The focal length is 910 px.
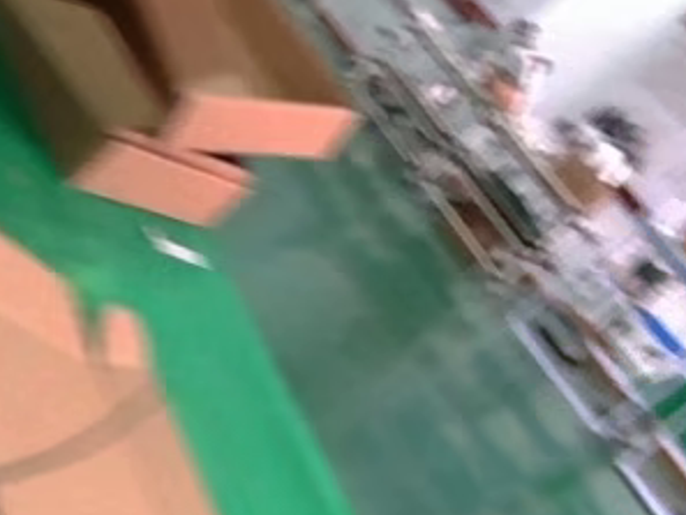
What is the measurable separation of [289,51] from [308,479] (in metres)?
0.390

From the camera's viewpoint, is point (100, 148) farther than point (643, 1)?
No

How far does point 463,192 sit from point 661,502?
2.061 metres

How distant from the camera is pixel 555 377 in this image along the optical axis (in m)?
5.162

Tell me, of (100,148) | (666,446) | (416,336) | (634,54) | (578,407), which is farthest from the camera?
(634,54)

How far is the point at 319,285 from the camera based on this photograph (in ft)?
10.893

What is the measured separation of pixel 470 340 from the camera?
4.478 metres

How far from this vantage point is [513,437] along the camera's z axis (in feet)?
12.910

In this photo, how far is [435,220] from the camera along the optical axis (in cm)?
557.6

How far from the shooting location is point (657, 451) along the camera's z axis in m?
4.833

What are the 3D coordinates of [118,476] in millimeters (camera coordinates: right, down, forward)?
(-110, 108, 444)

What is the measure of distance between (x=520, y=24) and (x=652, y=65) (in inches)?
33.03

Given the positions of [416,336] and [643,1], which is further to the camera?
[643,1]

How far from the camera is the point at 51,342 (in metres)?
0.454

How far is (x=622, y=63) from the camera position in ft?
18.327

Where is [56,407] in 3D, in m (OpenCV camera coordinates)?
(-0.133, 0.070, 0.418)

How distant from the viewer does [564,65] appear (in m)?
5.681

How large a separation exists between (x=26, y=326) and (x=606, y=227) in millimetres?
5112

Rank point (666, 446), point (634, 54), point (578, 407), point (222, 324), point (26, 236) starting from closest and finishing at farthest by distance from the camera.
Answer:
point (26, 236)
point (222, 324)
point (666, 446)
point (578, 407)
point (634, 54)

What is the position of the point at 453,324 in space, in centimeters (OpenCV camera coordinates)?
(53.7, 32.5, 444.6)

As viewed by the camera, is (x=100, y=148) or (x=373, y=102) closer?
(x=100, y=148)

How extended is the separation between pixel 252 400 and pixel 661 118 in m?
5.277

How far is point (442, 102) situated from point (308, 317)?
2996 mm
